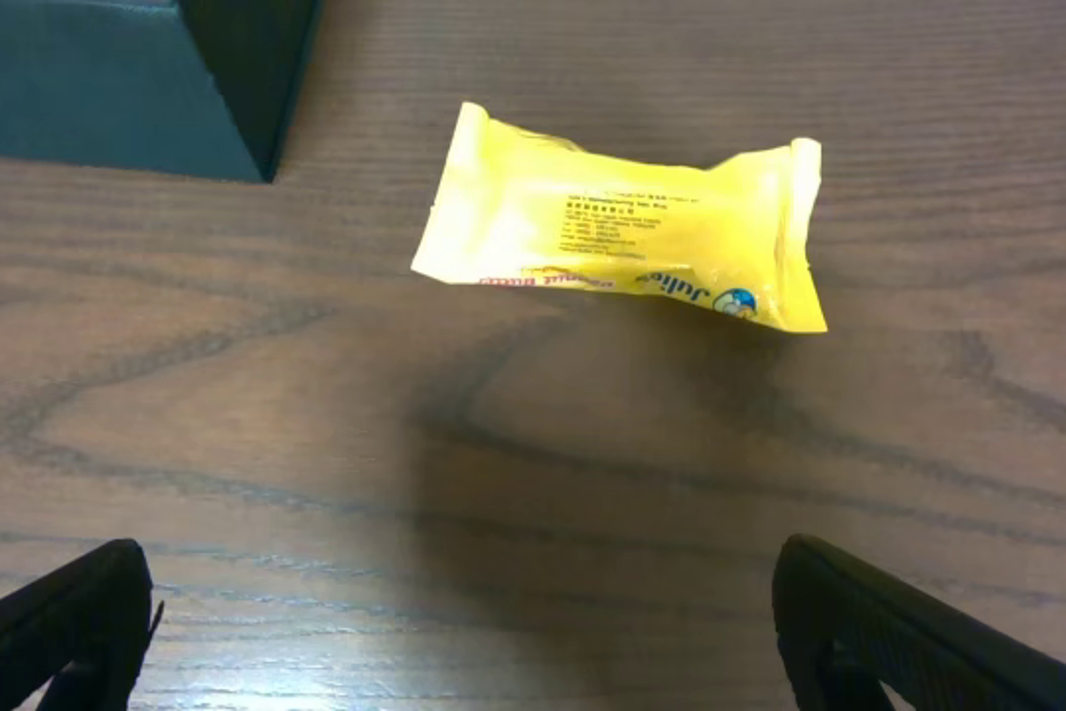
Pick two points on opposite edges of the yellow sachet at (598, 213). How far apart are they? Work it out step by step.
Actual span: about 12.1 cm
Edge pixels: (434, 196), (807, 236)
Apparent span = sqrt((807 - 434)^2 + (236 - 196)^2) = 375 px
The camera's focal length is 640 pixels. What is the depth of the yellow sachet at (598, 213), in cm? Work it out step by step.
Distance = focal length * actual span / apparent span = 640 * 12.1 / 375 = 20.7 cm
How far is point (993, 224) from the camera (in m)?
0.223
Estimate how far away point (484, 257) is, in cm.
20.9
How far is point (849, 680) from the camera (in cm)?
7.5
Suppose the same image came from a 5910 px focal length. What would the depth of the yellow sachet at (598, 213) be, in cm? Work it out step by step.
Distance = focal length * actual span / apparent span = 5910 * 12.1 / 375 = 190.7 cm
